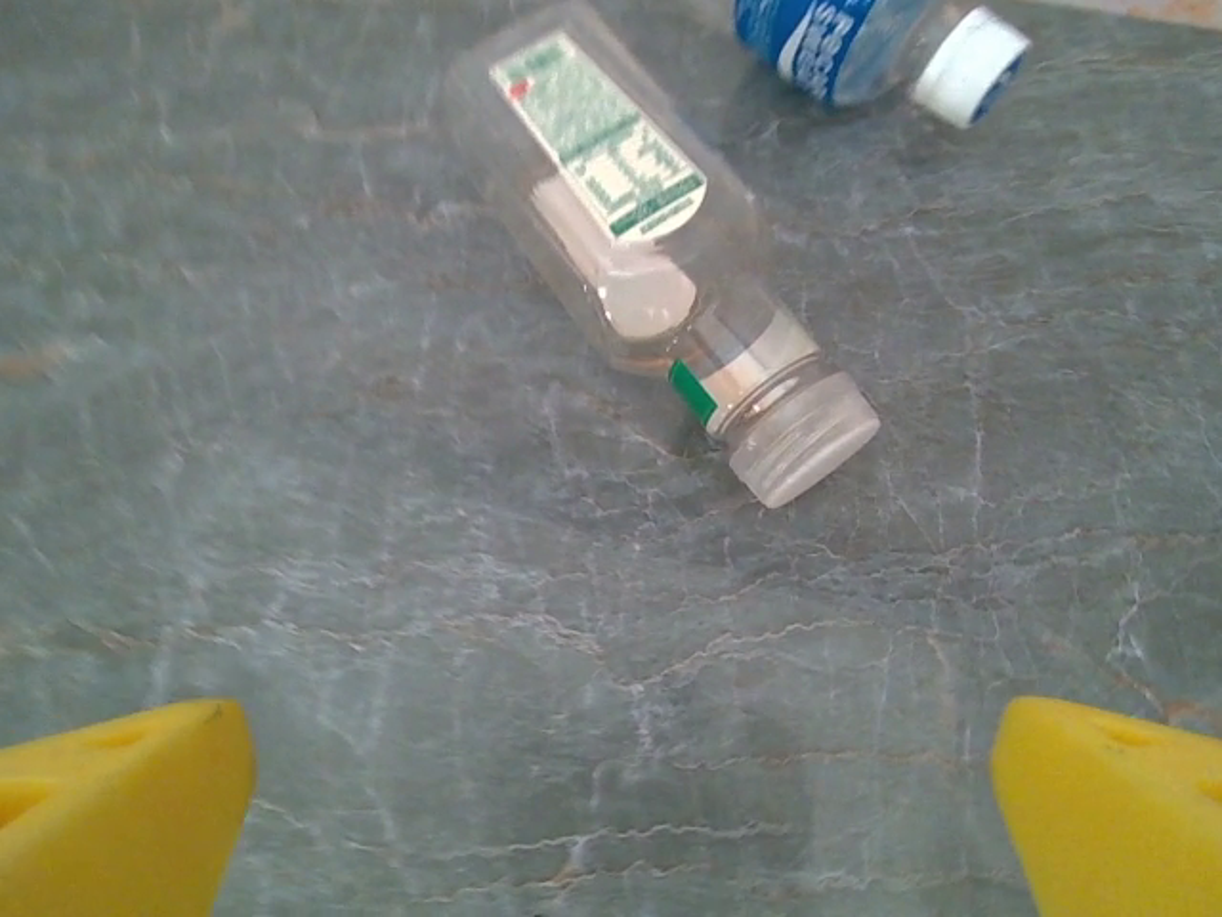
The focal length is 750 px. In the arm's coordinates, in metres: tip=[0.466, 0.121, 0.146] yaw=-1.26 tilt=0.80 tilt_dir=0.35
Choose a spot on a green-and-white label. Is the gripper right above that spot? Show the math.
Green-and-white label: at (638, 186)
Spot straight below the gripper: (641, 725)
Offset right in the picture ≈ 0.002 m
Offset up in the picture ≈ 0.138 m
Picture right, in the arm's axes = (cos(yaw), sin(yaw)) = (cos(-1.26), sin(-1.26)) = (0.306, -0.952)
Picture up, in the arm's axes = (-sin(yaw), cos(yaw)) = (0.952, 0.306)
Move = offset right · picture right + offset up · picture up = 0.002 · (0.306, -0.952) + 0.138 · (0.952, 0.306) = (0.132, 0.040) m
New position = tip + move = (0.466, 0.121) + (0.132, 0.040) = (0.598, 0.161) m
Length of the move = √(0.132² + 0.040²) = 0.138 m
Lined up (within 0.02 m)? 0.138 ≥ 0.02, so no
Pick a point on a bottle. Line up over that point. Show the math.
Bottle: at (846, 52)
Spot straight below the gripper: (641, 725)
Offset right in the picture ≈ 0.071 m
Offset up in the picture ≈ 0.205 m
Picture right, in the arm's axes = (cos(yaw), sin(yaw)) = (cos(-1.26), sin(-1.26)) = (0.306, -0.952)
Picture up, in the arm's axes = (-sin(yaw), cos(yaw)) = (0.952, 0.306)
Move = offset right · picture right + offset up · picture up = 0.071 · (0.306, -0.952) + 0.205 · (0.952, 0.306) = (0.217, -0.005) m
New position = tip + move = (0.466, 0.121) + (0.217, -0.005) = (0.683, 0.116) m
Length of the move = √(0.217² + (-0.005)²) = 0.217 m
Lined up to begin with (within 0.02 m)? 0.217 ≥ 0.02, so no
